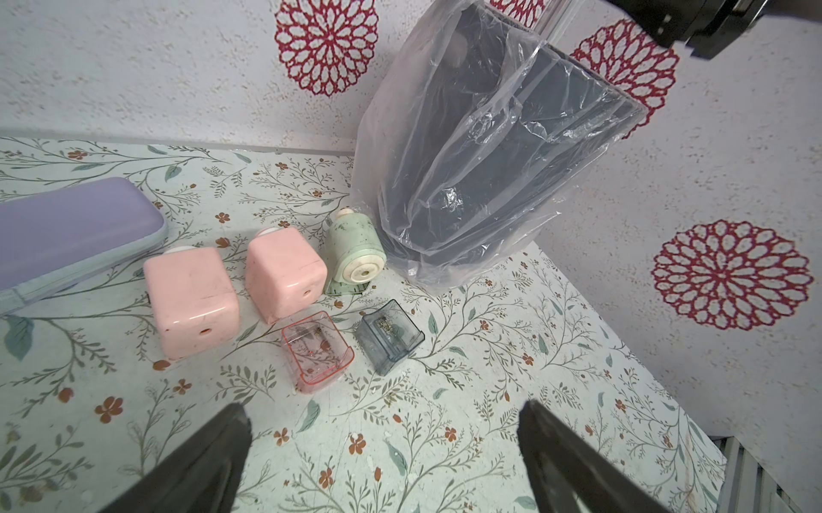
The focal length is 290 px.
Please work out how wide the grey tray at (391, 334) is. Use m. 0.061 m.
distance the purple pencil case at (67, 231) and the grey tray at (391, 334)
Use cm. 30.2 cm.
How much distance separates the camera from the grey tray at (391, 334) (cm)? 32.6 cm.
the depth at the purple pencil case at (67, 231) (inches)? 9.4 in.
